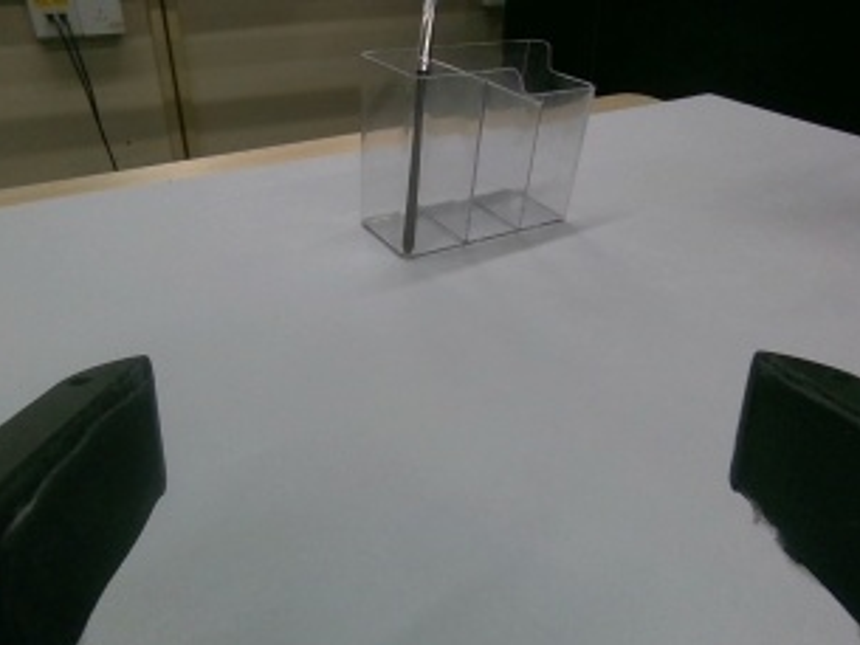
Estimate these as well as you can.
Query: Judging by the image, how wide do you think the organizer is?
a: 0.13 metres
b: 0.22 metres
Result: a: 0.13 metres
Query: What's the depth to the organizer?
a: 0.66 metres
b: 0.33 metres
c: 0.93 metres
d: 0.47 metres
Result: b: 0.33 metres
